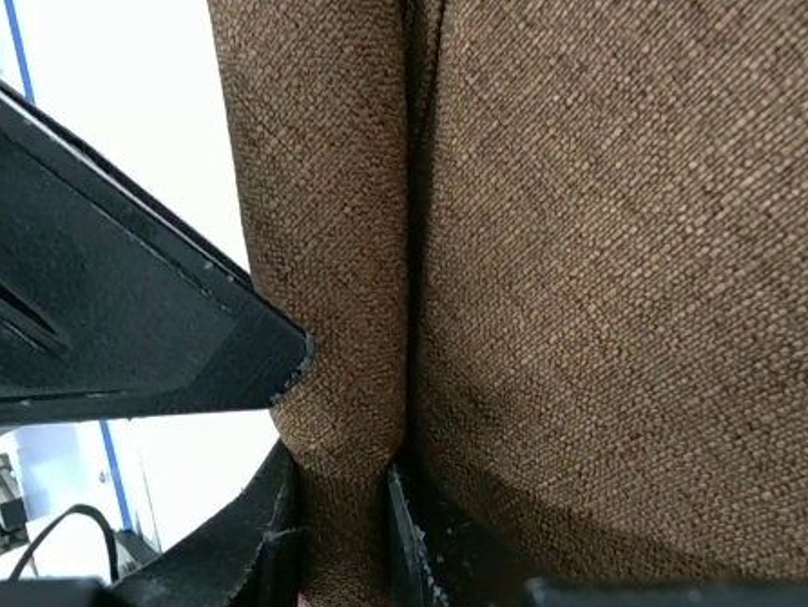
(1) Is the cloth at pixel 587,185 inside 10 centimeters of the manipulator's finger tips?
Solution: yes
